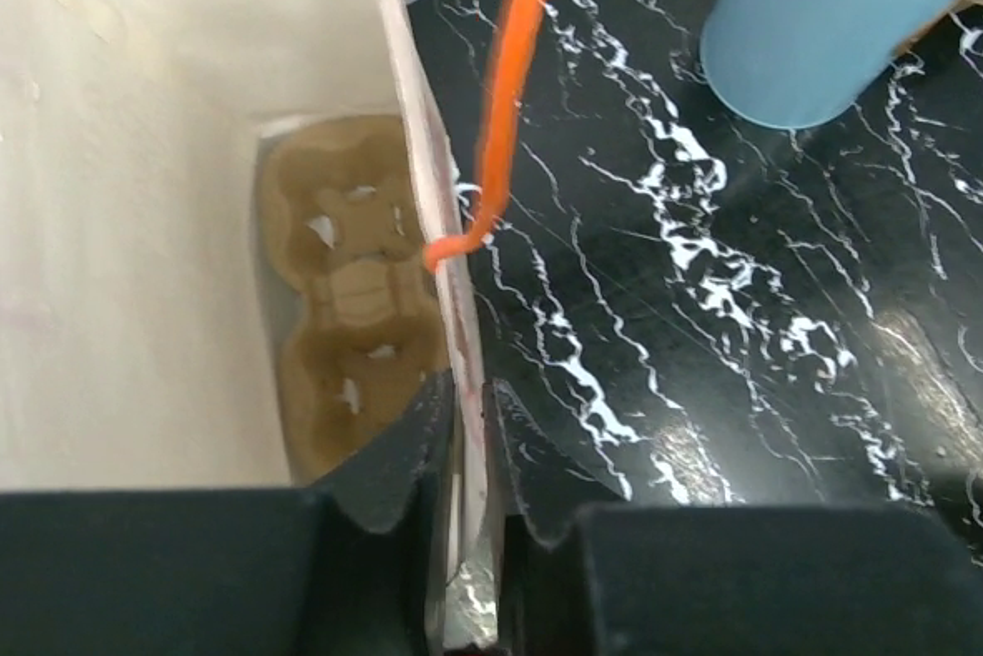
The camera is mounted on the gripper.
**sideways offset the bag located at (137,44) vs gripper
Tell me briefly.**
Probably 6.1 inches left.

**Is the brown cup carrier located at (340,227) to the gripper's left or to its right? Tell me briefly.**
Left!

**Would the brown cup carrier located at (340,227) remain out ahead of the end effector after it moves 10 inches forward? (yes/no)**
no

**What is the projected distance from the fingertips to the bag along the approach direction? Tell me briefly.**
The bag is 7.7 inches ahead.

